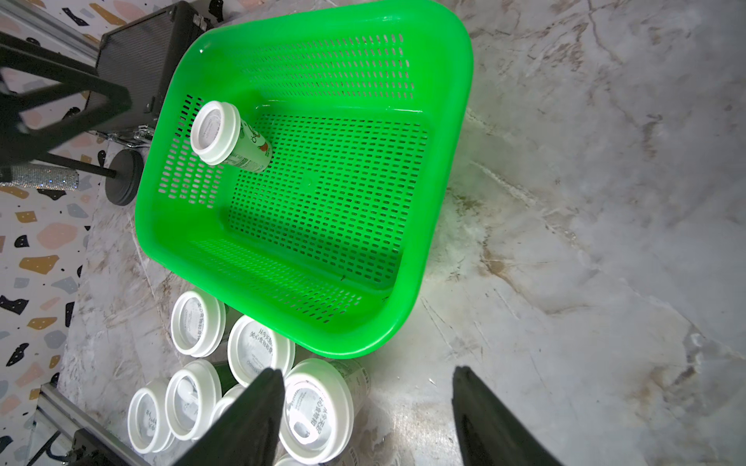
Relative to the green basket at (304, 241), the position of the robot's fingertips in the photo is lower.
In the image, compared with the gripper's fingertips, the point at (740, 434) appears lower.
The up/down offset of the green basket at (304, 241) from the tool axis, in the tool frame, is 7.0 centimetres down.
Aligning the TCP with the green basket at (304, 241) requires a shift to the left.
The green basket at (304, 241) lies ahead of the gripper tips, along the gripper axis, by 22.7 centimetres.
